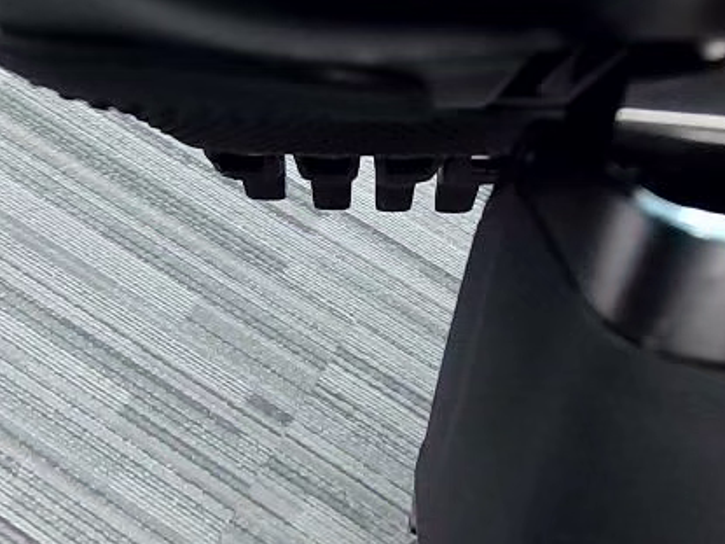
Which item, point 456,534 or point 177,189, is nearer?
point 456,534

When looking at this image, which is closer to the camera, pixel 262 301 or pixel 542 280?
pixel 542 280

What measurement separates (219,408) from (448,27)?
518 mm

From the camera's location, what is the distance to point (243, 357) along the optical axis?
531 millimetres

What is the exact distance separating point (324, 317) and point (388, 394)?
103 millimetres

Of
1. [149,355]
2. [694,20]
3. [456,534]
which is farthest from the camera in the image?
[149,355]

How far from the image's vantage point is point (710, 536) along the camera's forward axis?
46 mm

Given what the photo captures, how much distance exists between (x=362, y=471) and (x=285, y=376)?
119 mm

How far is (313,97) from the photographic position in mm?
53

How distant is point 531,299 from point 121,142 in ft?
2.021

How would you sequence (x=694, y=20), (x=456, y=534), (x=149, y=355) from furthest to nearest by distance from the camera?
(x=149, y=355) → (x=456, y=534) → (x=694, y=20)

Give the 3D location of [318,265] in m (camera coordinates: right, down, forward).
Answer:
(-0.048, -0.007, 0.565)

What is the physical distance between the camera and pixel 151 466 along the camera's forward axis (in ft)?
1.628

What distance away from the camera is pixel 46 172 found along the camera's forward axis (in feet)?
1.840

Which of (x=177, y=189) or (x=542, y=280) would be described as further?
(x=177, y=189)

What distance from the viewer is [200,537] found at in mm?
486

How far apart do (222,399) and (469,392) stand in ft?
1.616

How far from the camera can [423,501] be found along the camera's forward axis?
0.075 meters

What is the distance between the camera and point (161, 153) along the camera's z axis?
1.901 ft

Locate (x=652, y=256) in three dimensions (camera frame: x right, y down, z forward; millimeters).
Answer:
(24, -1, 42)

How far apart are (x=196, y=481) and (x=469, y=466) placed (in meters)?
0.498

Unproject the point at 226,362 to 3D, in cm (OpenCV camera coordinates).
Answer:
(-13.7, 9.2, 52.8)

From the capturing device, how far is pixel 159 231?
55.5 cm
